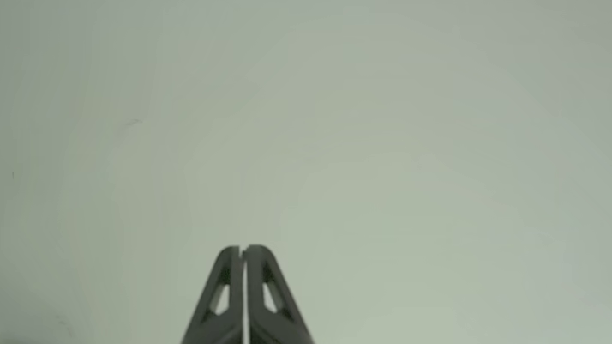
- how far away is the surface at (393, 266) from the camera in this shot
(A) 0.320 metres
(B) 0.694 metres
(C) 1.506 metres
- (B) 0.694 metres
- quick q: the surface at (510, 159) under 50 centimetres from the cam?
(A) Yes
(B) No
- (B) No
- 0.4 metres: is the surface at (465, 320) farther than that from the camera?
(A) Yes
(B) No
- (A) Yes
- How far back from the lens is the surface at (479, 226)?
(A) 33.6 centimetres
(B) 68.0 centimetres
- (B) 68.0 centimetres
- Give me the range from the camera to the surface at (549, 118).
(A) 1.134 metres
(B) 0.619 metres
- (B) 0.619 metres
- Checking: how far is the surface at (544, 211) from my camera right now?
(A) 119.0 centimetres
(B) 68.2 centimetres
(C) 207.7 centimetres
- (B) 68.2 centimetres
